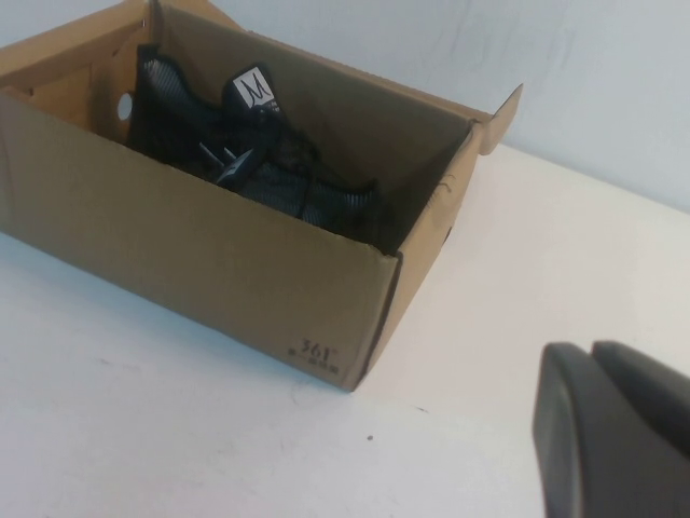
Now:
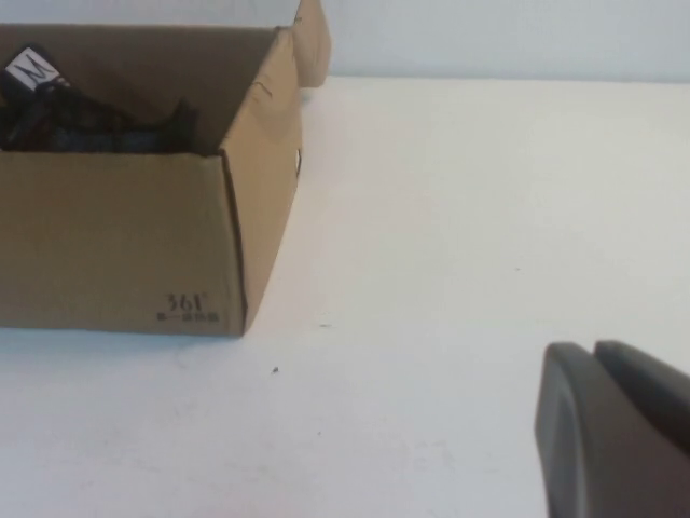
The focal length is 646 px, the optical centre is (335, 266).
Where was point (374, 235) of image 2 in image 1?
[492, 333]
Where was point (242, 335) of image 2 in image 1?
[351, 391]
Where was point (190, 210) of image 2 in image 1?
[352, 286]
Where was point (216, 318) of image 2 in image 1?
[335, 371]
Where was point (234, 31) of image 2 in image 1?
[434, 107]
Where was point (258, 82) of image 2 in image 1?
[444, 183]
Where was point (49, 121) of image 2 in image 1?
[253, 139]
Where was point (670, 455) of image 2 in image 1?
on the gripper
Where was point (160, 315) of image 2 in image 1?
[291, 350]
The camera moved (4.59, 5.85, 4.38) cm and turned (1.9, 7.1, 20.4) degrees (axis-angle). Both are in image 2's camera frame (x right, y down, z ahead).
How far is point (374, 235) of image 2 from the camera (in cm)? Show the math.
Match in image 1: (492, 333)
Lens distortion: small
Corrected for the turn = (492, 333) rotated by (-1.9, -7.1, -20.4) degrees = (428, 309)
Shift in y = 309 - 235 = 74 px
Pixels from centre = 309 - 266 = 43 px
Depth = (focal length * move down - pixels from centre * move ahead) / shift = (646 * 5.85 - 43 * 4.38) / 74 = (3779.1 - 188.34) / 74 = 3590.76 / 74 = 48.5 cm
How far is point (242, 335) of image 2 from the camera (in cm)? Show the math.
Match in image 1: (351, 391)
Lens distortion: small
Corrected for the turn = (351, 391) rotated by (-1.9, -7.1, -20.4) degrees = (319, 414)
Shift in y = 414 - 335 = 79 px
Pixels from centre = 414 - 266 = 148 px
Depth = (focal length * move down - pixels from centre * move ahead) / shift = (646 * 5.85 - 148 * 4.38) / 79 = (3779.1 - 648.24) / 79 = 3130.86 / 79 = 39.6 cm
